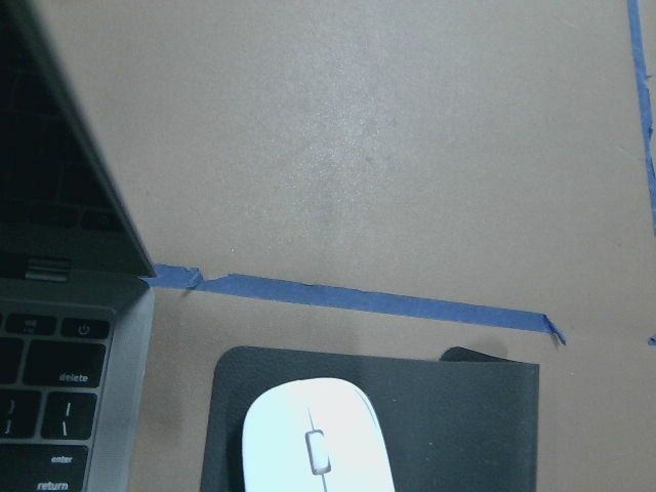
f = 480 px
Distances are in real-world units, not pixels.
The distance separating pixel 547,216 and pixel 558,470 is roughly 5 in.
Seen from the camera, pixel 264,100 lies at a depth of 10 in.
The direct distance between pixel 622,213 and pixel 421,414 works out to 7 in.
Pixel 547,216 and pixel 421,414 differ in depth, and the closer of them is pixel 421,414.
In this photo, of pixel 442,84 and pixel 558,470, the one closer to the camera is pixel 558,470.
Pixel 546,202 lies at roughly 11 in from the camera.
